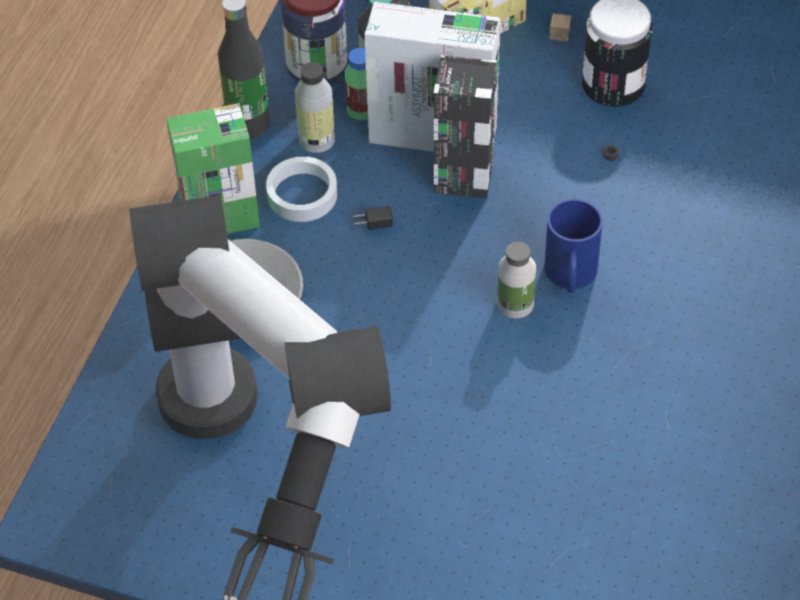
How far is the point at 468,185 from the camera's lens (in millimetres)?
2601

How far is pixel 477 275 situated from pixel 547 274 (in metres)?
0.091

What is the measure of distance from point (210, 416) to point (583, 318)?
19.53 inches

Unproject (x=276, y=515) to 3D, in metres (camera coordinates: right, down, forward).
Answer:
(-0.130, 0.227, 2.051)

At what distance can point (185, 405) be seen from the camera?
238.1cm

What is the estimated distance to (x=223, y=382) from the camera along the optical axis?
7.735 feet

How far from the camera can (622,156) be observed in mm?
2659

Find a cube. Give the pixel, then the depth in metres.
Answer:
(560, 27), 2.773 metres

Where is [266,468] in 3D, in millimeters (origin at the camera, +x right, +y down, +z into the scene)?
(-162, 205, 2366)

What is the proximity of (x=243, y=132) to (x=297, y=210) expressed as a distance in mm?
166

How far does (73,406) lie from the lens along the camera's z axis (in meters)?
2.425

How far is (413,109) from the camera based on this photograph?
260.9 centimetres

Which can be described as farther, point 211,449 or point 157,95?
point 157,95

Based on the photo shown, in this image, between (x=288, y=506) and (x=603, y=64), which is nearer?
(x=288, y=506)

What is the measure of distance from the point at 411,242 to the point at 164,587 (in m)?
0.588

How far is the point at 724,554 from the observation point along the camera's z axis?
7.492ft

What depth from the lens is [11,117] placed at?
378.3 centimetres

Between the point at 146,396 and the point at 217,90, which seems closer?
the point at 146,396
